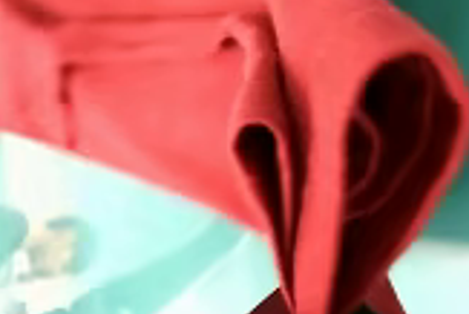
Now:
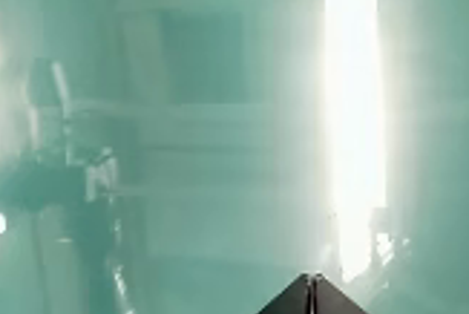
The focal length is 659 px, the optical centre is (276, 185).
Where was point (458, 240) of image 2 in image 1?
out of view
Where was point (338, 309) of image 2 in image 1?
on the gripper
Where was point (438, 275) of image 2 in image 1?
out of view
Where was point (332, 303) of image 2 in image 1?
on the gripper
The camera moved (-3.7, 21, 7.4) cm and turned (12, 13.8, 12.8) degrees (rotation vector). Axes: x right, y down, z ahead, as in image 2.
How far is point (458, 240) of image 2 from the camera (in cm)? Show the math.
Match in image 1: out of view, so can't triangulate
Depth ≈ 28.7 cm
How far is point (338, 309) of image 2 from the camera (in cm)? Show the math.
Match in image 1: it moves with the camera, so can't triangulate
Depth ≈ 14.1 cm
